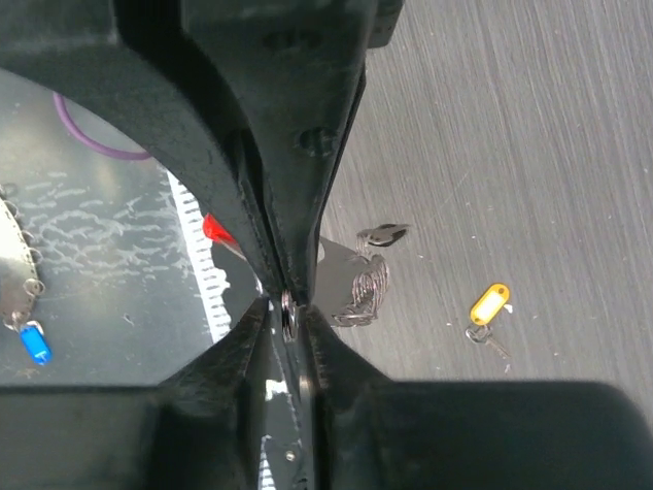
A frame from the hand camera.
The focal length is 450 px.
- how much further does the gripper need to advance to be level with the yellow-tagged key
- approx. 178 mm
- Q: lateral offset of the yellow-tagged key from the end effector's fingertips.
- right: 214 mm
